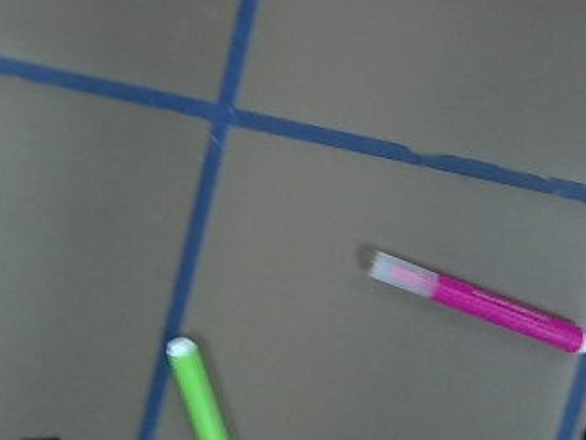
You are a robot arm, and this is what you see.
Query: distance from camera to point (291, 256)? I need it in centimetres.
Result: roughly 48.5 centimetres
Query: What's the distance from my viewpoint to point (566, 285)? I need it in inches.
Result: roughly 19.7 inches
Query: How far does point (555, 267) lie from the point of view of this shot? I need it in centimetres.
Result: roughly 49.7 centimetres
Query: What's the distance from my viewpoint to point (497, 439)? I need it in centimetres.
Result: roughly 51.8 centimetres
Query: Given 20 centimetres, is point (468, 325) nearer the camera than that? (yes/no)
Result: no
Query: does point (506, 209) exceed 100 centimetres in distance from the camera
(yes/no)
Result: no
